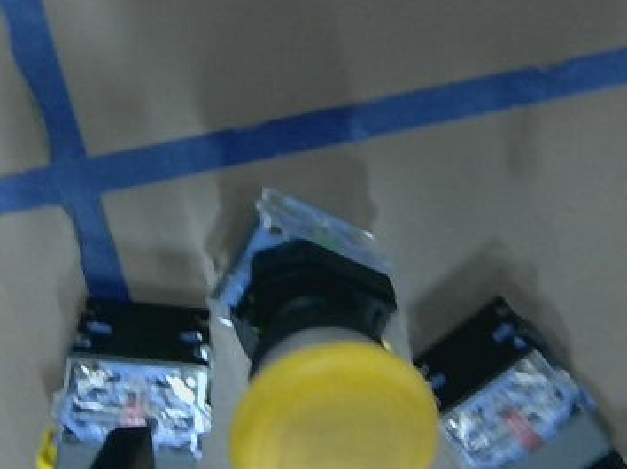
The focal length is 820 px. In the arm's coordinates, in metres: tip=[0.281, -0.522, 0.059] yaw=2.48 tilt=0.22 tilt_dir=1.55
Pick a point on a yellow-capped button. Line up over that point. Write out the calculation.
Yellow-capped button: pixel (335, 434)
Going straight down, the gripper lands at: (398, 441)
Gap right in the image ~ -0.013 m
Gap up in the image ~ 0.012 m
Image right, in the arm's axes = (cos(yaw), sin(yaw)) = (cos(2.48), sin(2.48)) = (-0.789, 0.614)
Image up, in the arm's axes = (-sin(yaw), cos(yaw)) = (-0.614, -0.789)
Move = gap right * image right + gap up * image up = -0.013 * (-0.789, 0.614) + 0.012 * (-0.614, -0.789) = (0.003, -0.017) m
Goal = tip + move = (0.281, -0.522) + (0.003, -0.017) = (0.284, -0.539) m
Distance to move = sqrt(0.003**2 + (-0.017)**2) = 0.017 m
Lined up to begin with (within 0.02 m)? 0.017 < 0.02, so yes
